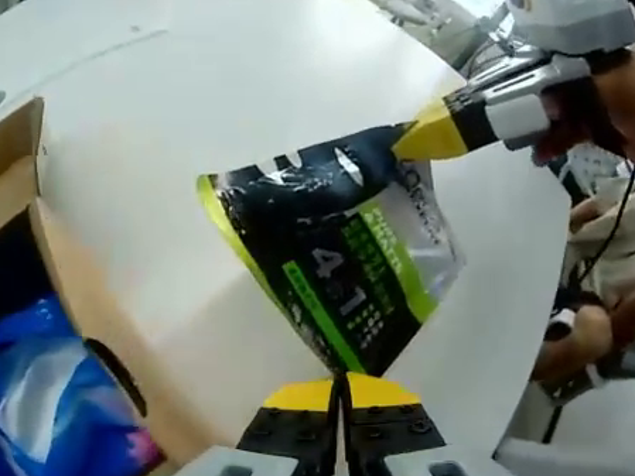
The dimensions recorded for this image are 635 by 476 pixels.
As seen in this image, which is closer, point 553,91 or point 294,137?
point 553,91

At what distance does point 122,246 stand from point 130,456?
0.413 feet

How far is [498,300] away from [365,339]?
0.582 feet

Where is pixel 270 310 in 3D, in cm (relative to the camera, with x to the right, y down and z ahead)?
(-2.9, 4.4, 17.8)

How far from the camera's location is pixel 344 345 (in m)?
0.129

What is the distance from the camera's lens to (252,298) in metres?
0.177

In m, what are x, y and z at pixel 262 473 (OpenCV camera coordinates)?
(-0.013, 0.050, 0.048)

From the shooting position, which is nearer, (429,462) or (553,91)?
(429,462)

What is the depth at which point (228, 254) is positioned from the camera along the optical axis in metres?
0.185

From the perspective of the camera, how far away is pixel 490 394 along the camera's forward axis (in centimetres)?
19.0

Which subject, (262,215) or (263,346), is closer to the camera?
(262,215)

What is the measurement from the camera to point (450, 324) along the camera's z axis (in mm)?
210

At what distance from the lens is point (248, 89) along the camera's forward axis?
260 mm

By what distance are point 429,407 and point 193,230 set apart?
0.660 feet

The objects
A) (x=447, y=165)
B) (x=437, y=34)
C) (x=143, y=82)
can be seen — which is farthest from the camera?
(x=437, y=34)

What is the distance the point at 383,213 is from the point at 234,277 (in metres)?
0.098

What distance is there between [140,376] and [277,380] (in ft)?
0.269

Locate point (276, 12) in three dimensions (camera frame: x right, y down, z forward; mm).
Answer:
(-73, -355, 368)

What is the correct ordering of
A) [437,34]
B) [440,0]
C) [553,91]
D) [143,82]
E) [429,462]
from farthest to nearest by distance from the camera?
[437,34]
[440,0]
[143,82]
[553,91]
[429,462]

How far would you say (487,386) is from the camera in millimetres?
193

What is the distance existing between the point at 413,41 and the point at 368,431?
0.622 meters

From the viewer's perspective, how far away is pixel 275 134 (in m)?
0.243

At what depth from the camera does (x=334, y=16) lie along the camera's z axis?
418 mm
